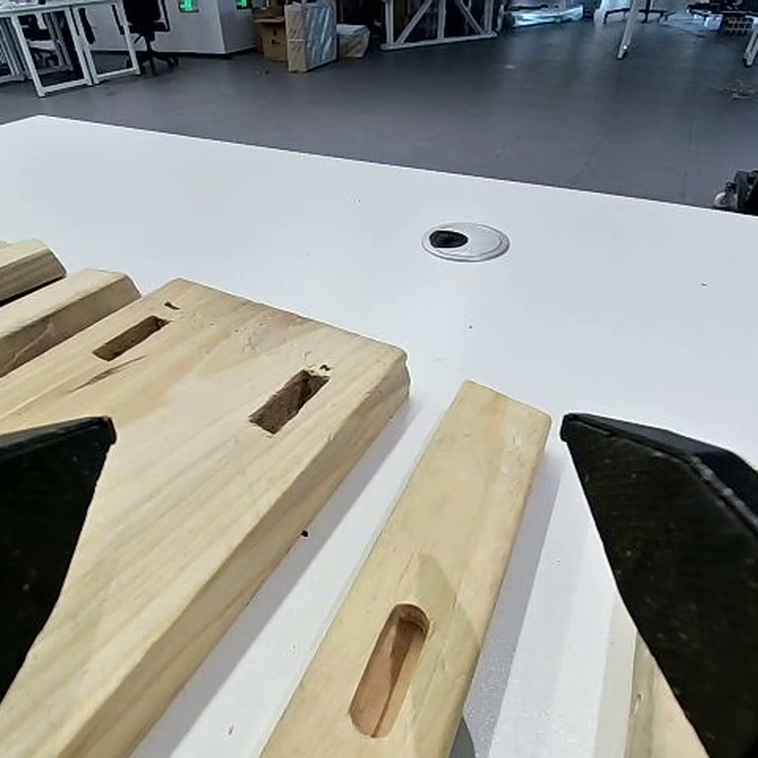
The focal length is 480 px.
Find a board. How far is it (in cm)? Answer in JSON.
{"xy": [384, 686], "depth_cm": 11.2}
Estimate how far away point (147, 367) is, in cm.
20.0
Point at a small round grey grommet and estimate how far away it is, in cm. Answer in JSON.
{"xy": [461, 240], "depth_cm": 33.1}
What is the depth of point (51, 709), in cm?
10.8
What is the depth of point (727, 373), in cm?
21.8
